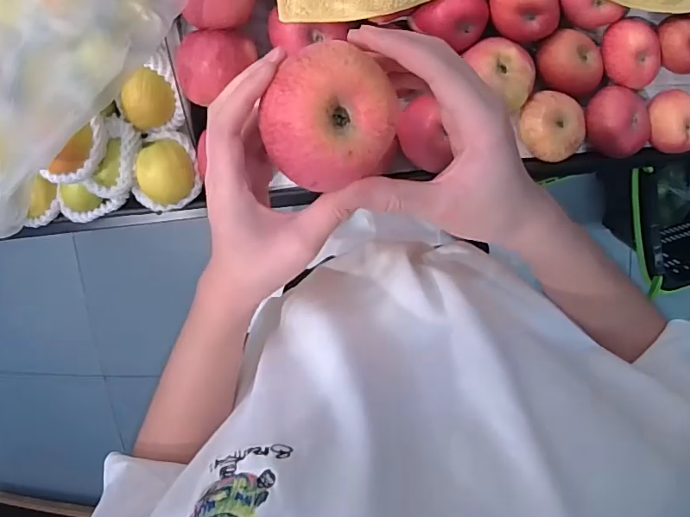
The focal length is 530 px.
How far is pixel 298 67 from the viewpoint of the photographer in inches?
10.95

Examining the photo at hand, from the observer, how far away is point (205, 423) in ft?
1.283

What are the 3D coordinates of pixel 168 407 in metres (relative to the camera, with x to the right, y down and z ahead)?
(-0.138, 0.120, 0.395)

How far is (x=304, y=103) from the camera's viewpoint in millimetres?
276

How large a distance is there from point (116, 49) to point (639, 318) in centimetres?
49.8

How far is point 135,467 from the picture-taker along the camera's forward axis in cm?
36.9

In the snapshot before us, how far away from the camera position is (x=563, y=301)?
0.380 m

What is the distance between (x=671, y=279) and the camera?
1.121 meters

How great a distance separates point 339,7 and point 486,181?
11.27 inches

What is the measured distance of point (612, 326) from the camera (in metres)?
0.371

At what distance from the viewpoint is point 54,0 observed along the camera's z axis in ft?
1.346

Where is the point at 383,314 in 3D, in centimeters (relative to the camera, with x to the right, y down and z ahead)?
(2.7, 4.0, 37.3)

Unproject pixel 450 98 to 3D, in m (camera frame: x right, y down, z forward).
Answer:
(0.057, -0.085, 0.273)

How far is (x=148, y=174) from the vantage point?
0.536m

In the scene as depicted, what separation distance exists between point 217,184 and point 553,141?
1.217ft
